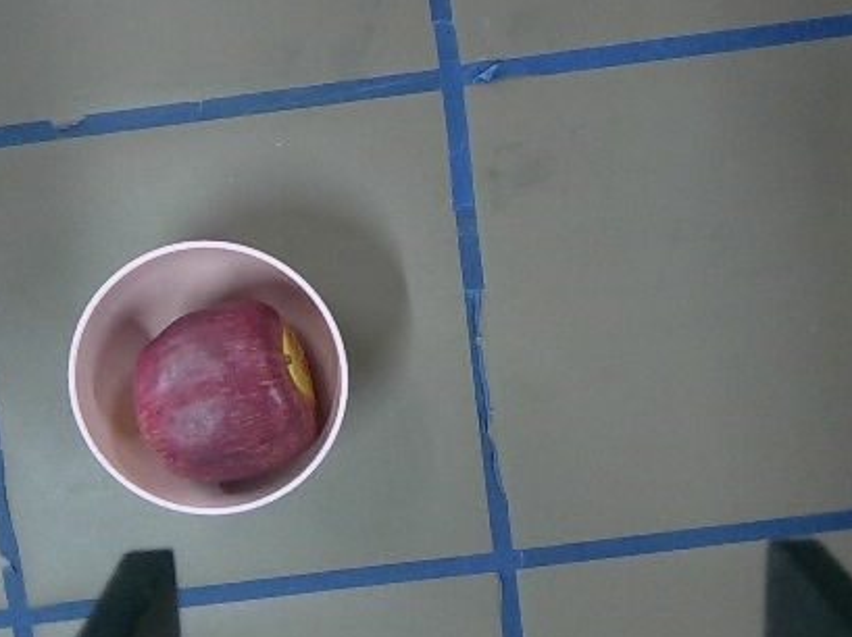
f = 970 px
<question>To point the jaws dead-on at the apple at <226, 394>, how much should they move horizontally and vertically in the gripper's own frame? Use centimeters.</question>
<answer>left 8.3cm / down 3.8cm</answer>
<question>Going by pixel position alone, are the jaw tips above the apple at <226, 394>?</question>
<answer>no</answer>
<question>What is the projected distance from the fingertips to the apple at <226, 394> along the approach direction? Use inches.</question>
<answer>9.1in</answer>
